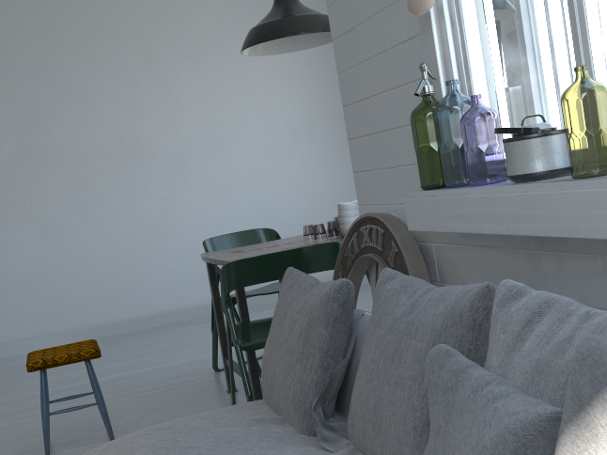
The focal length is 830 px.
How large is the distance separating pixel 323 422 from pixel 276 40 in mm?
3402

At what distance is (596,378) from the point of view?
1.28m

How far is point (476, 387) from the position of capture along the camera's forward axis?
1.67 meters

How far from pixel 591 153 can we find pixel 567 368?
7597 mm

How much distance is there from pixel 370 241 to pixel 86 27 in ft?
19.5

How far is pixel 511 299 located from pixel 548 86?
85cm

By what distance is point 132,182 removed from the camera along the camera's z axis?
8.62 metres

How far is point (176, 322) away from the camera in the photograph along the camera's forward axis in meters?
8.74

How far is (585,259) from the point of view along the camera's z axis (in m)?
2.27

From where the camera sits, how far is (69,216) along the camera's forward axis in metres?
8.43

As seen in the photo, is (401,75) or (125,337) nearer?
(401,75)

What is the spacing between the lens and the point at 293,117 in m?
9.15

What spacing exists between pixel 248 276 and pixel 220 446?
4.94 ft

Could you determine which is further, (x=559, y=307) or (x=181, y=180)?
(x=181, y=180)

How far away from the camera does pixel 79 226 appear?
27.8ft

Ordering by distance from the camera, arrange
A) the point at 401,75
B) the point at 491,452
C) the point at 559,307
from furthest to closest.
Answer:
the point at 401,75
the point at 559,307
the point at 491,452

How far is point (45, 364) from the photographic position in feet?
15.0

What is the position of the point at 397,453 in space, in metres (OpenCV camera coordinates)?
(0.24, 0.57, 2.09)

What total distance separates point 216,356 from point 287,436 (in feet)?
11.5

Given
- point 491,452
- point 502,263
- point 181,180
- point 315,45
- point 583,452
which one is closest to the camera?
point 583,452

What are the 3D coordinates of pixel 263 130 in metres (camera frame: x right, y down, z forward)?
(-0.44, -1.05, 9.05)

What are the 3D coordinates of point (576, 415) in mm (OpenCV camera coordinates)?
(408, 283, 1275)

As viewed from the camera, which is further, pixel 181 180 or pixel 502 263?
pixel 181 180
